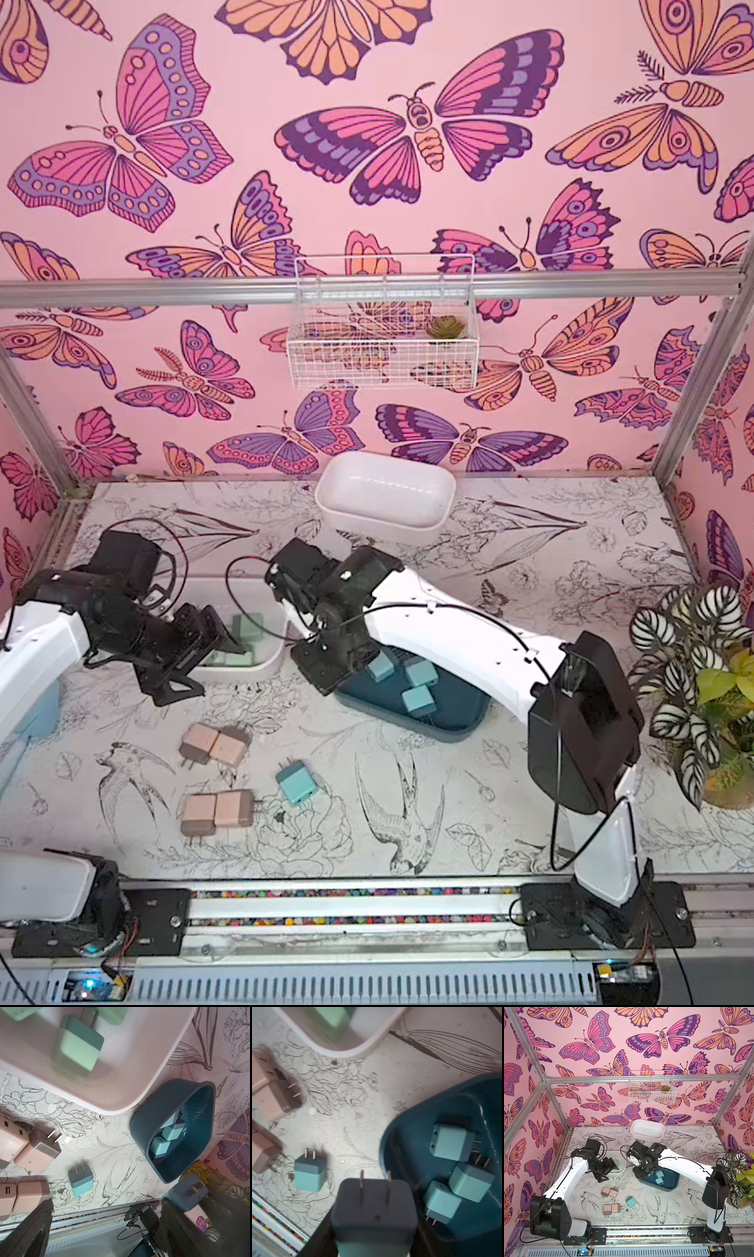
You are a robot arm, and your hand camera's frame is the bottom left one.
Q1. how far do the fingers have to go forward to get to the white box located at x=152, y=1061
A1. around 11.9 cm

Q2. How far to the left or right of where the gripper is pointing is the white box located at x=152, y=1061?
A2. 5.2 cm to the right

